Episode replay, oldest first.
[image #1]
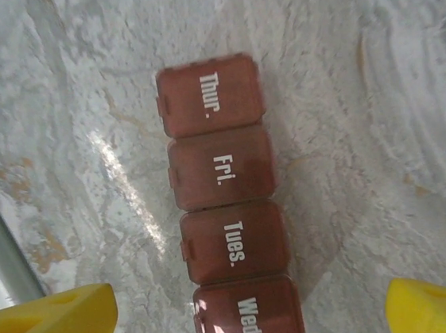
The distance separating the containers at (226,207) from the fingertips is 3.7 centimeters.
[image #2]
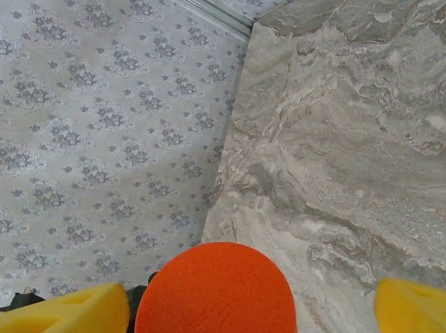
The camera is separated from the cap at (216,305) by 9.6 centimeters.
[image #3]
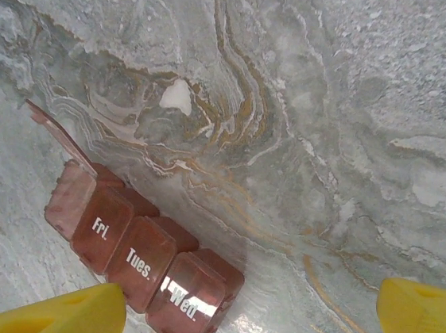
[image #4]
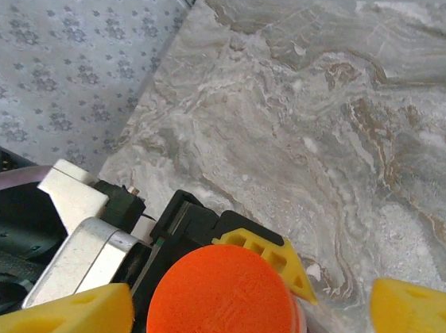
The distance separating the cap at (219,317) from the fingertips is 1.4 centimeters.
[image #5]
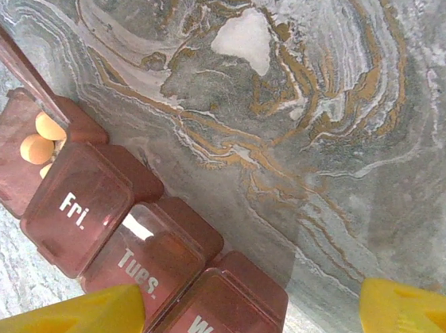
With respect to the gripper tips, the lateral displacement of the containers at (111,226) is 4.3 centimeters to the left.
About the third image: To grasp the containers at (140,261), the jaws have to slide left.
